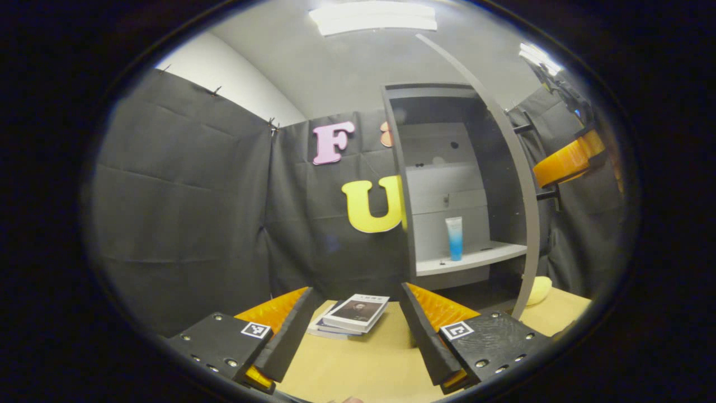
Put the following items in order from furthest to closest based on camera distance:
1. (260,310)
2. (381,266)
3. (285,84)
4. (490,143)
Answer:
(285,84), (381,266), (490,143), (260,310)

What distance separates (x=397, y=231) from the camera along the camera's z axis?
0.958 meters

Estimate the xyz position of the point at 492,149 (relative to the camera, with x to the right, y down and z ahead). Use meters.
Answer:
(0.533, -0.244, 0.524)

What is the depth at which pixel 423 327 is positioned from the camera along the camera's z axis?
7.3 centimetres

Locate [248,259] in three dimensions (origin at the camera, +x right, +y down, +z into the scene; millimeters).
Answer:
(-632, 367, 857)

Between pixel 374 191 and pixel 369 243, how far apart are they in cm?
34.5

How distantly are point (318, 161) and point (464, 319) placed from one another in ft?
3.932

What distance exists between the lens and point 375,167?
107.9 cm

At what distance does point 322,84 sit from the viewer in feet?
6.589

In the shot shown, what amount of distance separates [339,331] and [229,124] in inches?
56.09

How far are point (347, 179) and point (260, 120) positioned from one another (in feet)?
3.053

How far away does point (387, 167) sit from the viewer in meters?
1.061

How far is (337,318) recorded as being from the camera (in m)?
0.536

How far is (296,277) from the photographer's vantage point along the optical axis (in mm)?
1020

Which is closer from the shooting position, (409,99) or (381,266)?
(409,99)

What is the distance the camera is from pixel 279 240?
3.466 feet

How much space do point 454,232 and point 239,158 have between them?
3.992ft

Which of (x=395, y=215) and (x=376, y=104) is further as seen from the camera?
(x=376, y=104)

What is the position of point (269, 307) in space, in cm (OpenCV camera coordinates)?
(-6.4, 8.5, 9.9)

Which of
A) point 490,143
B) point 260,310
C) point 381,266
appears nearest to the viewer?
point 260,310

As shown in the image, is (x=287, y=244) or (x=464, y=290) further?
(x=287, y=244)

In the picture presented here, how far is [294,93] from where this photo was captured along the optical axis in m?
2.129

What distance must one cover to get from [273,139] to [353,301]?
4.579ft
